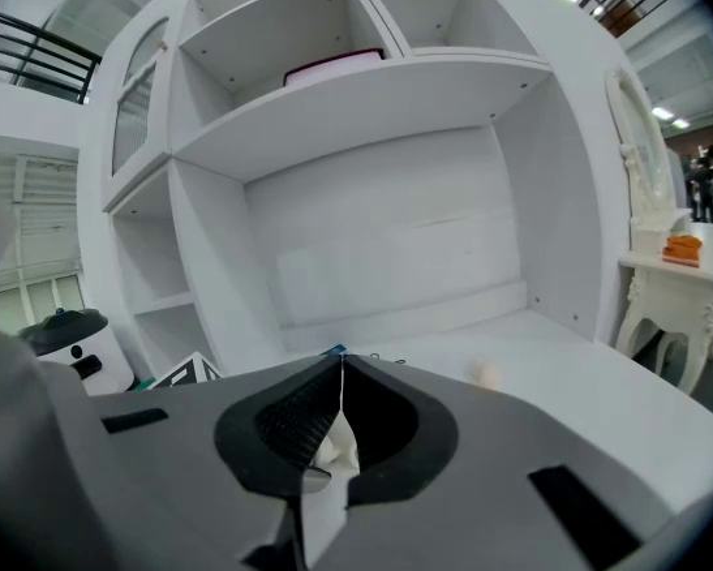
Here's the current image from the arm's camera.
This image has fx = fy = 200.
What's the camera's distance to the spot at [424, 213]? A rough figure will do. Approximately 45 cm.
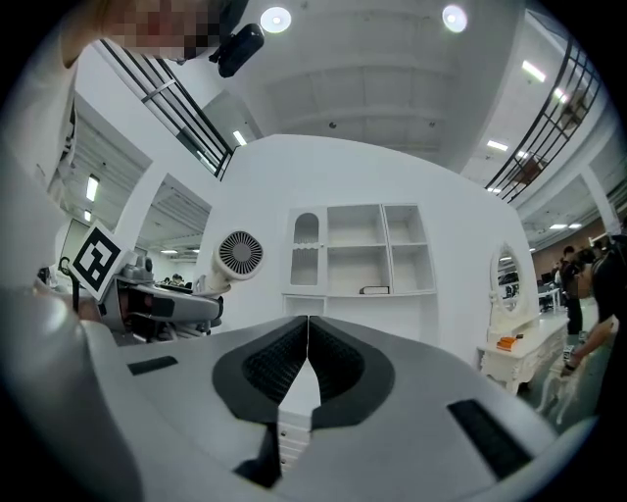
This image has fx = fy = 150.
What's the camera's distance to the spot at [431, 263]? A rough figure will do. Approximately 78 cm.
